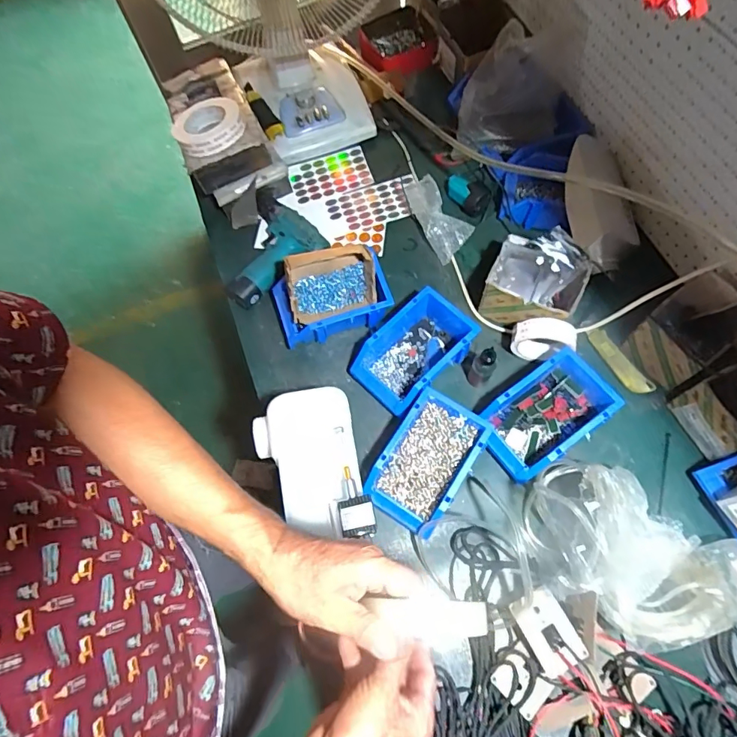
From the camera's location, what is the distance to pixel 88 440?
1.181 ft

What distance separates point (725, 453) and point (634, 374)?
158mm

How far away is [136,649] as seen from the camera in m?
0.305

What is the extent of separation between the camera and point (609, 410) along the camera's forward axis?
0.665 meters

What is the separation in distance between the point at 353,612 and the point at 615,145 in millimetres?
874

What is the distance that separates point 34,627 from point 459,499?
0.570m

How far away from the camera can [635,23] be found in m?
0.721

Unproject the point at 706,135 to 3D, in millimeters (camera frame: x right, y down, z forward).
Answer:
(485, -334, 678)

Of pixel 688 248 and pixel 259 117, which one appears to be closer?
pixel 688 248

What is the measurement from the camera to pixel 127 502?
361 millimetres

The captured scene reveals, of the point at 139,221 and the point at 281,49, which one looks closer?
the point at 281,49

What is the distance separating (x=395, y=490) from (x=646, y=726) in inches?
15.38

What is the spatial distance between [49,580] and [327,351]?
0.583 meters

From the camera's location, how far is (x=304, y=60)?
933 millimetres

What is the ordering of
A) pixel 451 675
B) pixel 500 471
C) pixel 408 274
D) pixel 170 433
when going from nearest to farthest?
pixel 170 433 → pixel 451 675 → pixel 500 471 → pixel 408 274

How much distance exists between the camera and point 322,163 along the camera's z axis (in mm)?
967

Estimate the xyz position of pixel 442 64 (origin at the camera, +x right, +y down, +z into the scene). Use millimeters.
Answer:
(162, -667, 1037)

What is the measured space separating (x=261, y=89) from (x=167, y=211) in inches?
39.80

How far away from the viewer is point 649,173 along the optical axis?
80.7 centimetres

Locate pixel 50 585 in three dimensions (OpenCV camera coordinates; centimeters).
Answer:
(-17.0, 11.6, 25.3)

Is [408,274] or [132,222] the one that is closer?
[408,274]

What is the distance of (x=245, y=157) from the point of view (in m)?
0.851

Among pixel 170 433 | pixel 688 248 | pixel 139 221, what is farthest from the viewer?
pixel 139 221
